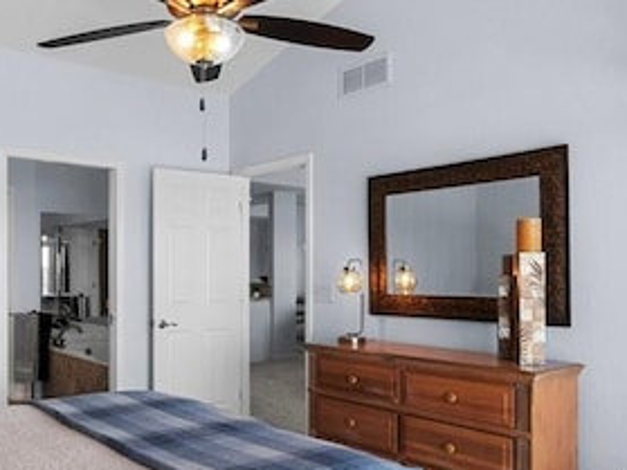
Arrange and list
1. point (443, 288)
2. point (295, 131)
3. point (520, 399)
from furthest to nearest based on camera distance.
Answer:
point (295, 131)
point (443, 288)
point (520, 399)

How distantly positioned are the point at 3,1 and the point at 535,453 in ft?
11.8

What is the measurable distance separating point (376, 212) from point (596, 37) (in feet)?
4.68

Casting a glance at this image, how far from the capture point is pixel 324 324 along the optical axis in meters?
4.28

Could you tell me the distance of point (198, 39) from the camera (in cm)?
210

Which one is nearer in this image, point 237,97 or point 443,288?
point 443,288

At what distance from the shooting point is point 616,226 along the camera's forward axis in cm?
312

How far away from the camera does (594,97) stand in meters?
3.18

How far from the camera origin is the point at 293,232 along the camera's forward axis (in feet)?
29.2

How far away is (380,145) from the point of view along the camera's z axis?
13.1 ft

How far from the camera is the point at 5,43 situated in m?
3.75

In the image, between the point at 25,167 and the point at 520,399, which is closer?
the point at 520,399

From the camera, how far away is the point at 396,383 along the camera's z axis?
3.21m

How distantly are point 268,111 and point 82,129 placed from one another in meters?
1.39

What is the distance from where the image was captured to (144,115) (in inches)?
179

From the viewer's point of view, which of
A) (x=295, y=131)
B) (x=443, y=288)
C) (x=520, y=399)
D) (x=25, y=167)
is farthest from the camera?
(x=25, y=167)

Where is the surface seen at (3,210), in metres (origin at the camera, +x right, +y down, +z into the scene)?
(-2.01, -0.16, 3.72)

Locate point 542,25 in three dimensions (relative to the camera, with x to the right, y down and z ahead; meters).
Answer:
(1.07, -1.01, 3.34)

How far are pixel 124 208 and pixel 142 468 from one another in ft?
9.82

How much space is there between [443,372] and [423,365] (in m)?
0.10

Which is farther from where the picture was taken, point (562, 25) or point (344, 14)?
point (344, 14)

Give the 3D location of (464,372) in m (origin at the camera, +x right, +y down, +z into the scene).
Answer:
(0.65, 0.62, 2.95)

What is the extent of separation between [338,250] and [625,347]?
5.67 feet
